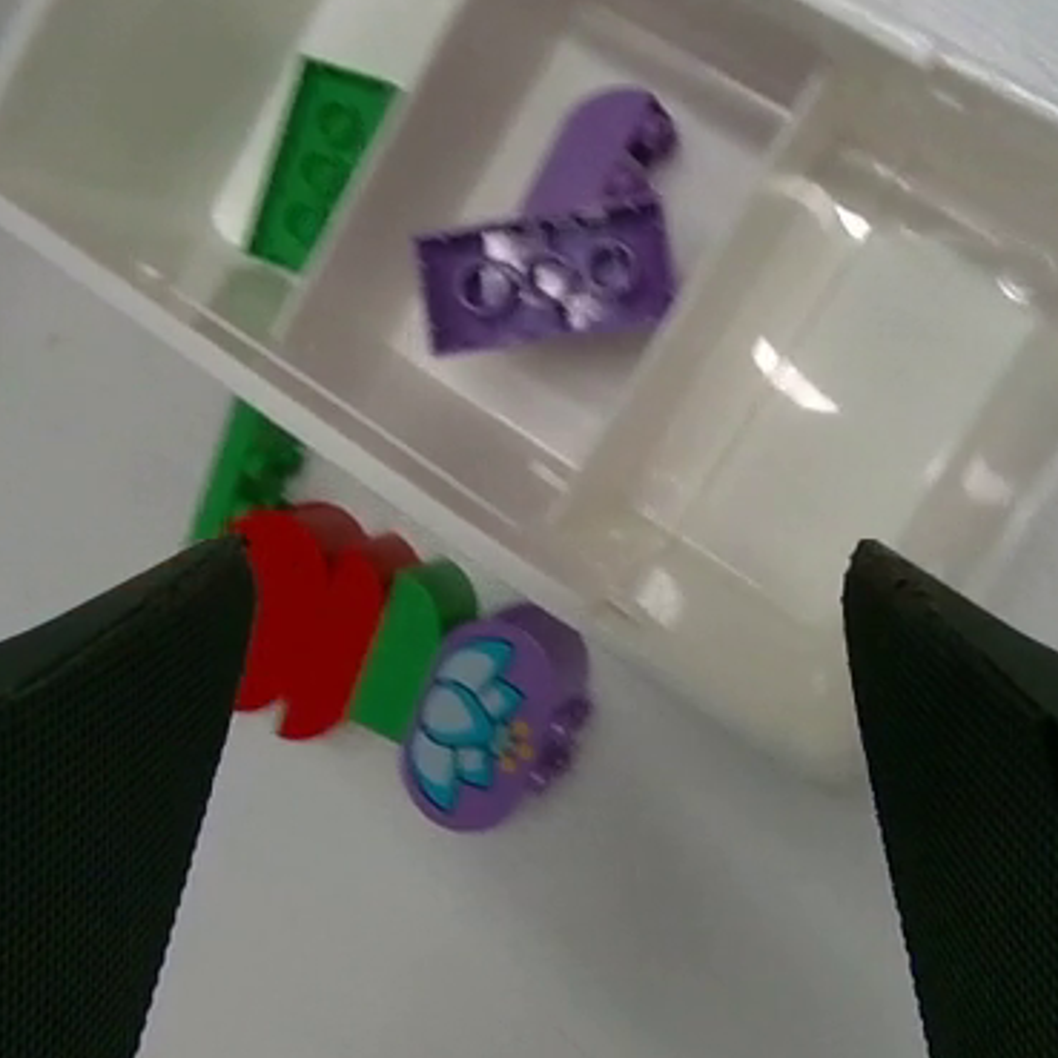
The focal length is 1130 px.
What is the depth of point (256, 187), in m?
0.361
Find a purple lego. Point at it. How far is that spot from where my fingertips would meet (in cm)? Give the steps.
Where the fingertips would meet: at (543, 566), depth ≈ 14.9 cm
Purple lego: at (506, 703), depth ≈ 31.5 cm
Forward = object depth - fingertip depth = 31.5 - 14.9 = 16.6 cm
Right of the fingertips ≈ -1.8 cm
Down from the fingertips ≈ 5.7 cm
Distance = sqrt(forward^2 + right^2 + down^2) = sqrt(16.6^2 + (-1.8)^2 + 5.7^2) = 17.6 cm
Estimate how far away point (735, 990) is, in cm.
33.2
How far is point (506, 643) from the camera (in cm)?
31.4
